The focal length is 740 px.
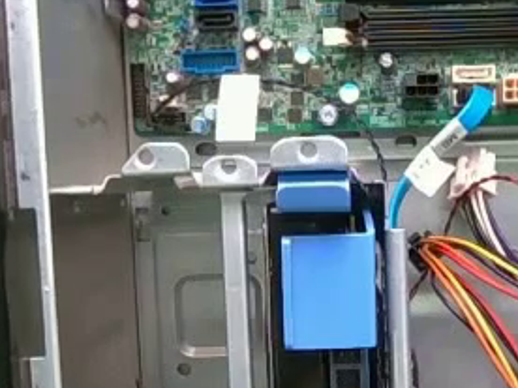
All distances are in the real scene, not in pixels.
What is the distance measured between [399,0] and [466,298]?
0.407ft

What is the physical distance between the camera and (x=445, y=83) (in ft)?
0.982

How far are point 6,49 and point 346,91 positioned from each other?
0.534 ft

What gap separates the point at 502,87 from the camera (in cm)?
28.9

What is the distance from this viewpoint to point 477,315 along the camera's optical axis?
0.245 m

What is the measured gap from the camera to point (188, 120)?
0.311m

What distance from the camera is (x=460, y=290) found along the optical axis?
10.07 inches

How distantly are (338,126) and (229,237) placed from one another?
0.145 metres

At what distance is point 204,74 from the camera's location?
0.309 meters

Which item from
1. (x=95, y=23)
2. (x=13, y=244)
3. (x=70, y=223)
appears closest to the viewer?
(x=13, y=244)

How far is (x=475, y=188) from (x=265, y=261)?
149mm

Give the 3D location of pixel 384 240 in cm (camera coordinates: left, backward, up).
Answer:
(-3.0, -17.8, -1.1)

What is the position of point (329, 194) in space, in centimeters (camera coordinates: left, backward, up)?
(-1.5, -16.1, 0.0)

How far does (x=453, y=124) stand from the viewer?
251 mm

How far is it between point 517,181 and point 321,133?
85mm

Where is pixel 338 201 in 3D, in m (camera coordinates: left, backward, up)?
(-0.018, -0.162, -0.002)

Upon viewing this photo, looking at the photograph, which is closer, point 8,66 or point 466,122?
point 8,66

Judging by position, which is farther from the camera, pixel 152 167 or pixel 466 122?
pixel 466 122

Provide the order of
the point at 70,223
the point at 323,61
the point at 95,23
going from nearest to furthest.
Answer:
the point at 70,223 → the point at 95,23 → the point at 323,61

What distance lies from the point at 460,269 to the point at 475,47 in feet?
0.295

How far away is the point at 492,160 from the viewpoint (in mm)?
302

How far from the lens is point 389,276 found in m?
0.176

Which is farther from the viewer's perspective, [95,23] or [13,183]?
[95,23]
